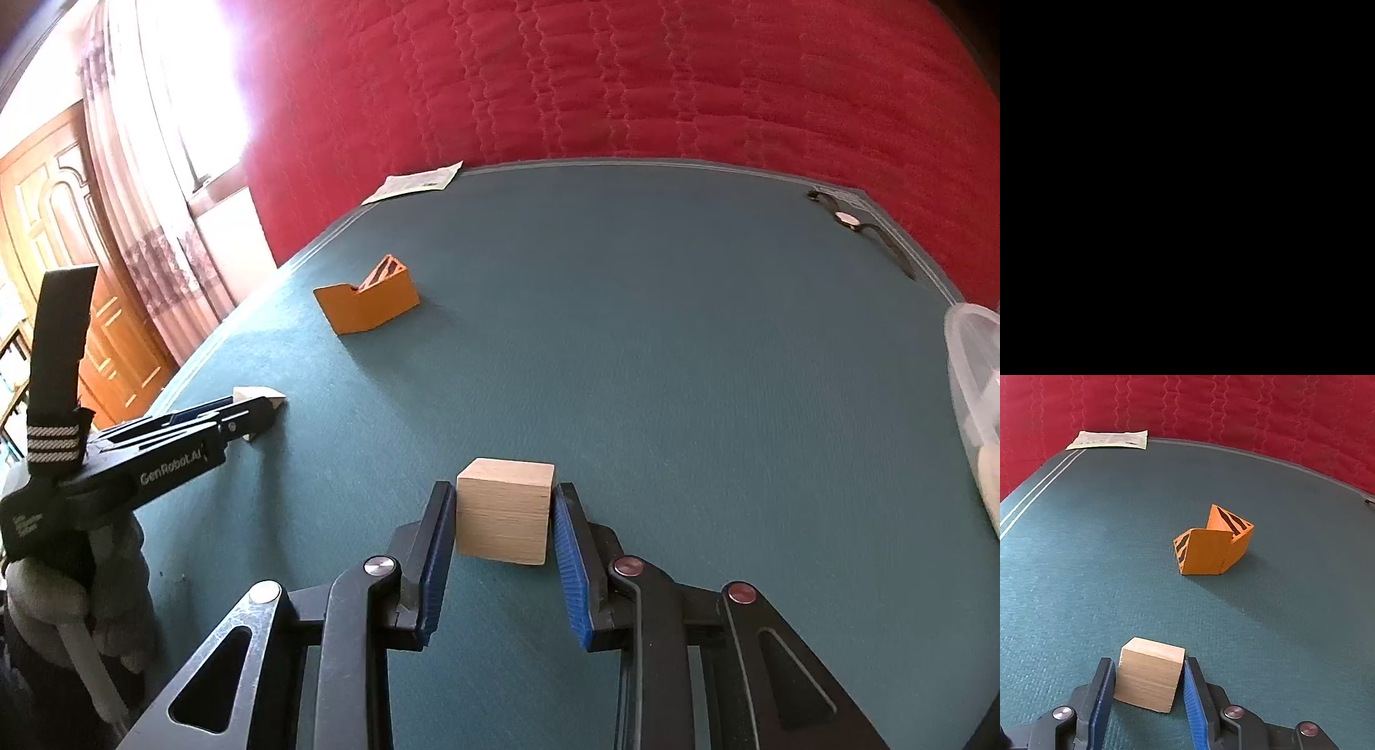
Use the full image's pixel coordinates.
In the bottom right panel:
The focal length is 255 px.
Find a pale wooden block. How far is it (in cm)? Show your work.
Pixel: (1149, 677)
Edges: (1117, 667), (1178, 682)
Size in the image = √((1178 − 1117)² + (682 − 667)²) = 63 px
True size ≈ 3.0 cm
Distance = focal length × true size / size in the image = 255 × 3.0 / 63 = 12.1 cm
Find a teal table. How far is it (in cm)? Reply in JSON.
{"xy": [1026, 598], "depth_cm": 16.1}
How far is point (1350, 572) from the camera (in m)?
0.20
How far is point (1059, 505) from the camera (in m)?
0.24
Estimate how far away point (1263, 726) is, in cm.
7.1
